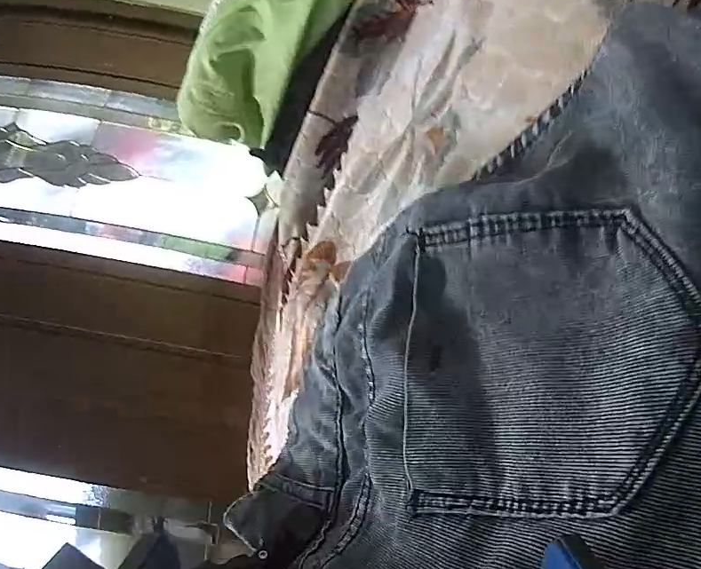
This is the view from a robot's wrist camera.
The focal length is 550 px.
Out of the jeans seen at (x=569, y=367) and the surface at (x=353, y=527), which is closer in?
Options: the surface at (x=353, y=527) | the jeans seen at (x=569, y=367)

the jeans seen at (x=569, y=367)

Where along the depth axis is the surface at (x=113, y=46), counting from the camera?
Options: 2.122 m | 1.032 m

1.032 m

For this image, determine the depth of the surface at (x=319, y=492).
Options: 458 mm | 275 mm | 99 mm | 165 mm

275 mm

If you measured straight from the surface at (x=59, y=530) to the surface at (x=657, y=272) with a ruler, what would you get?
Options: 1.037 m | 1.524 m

1.037 m

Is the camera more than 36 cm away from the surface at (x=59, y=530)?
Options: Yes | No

Yes

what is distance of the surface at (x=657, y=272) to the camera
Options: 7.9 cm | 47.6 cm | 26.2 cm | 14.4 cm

14.4 cm

